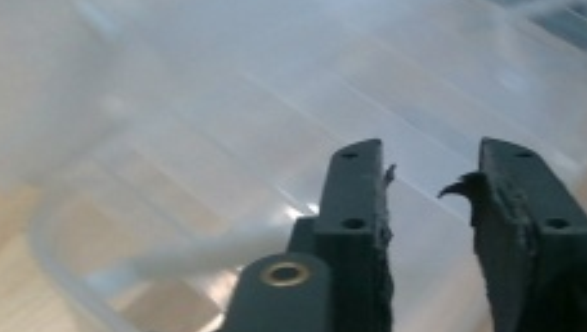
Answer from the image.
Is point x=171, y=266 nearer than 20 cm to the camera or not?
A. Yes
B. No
B. No
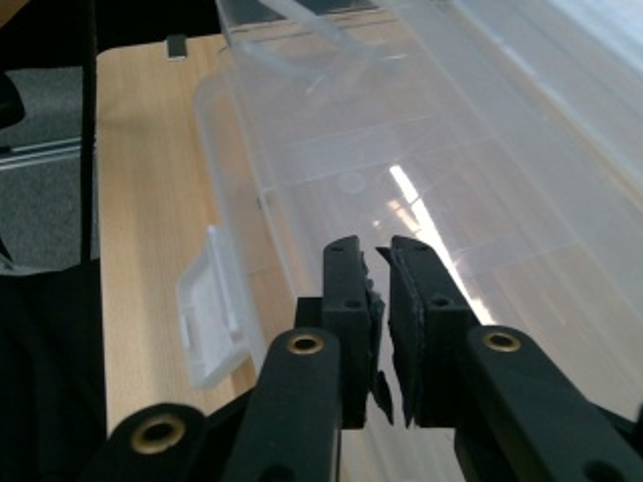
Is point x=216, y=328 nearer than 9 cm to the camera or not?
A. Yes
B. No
B. No
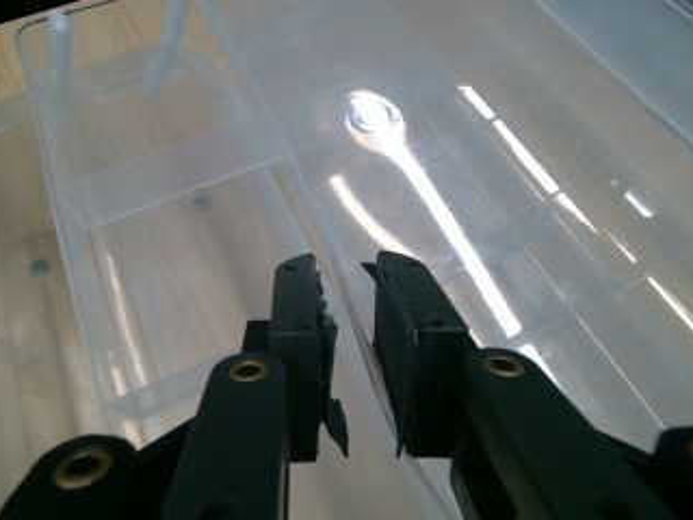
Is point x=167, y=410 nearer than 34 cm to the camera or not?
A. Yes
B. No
A. Yes
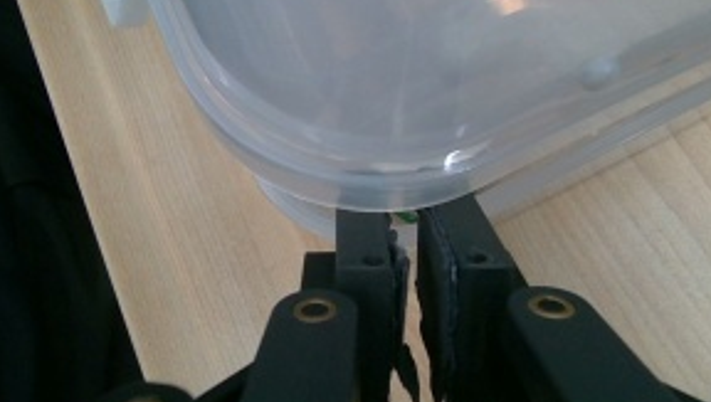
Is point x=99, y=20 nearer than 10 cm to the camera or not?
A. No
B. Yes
A. No
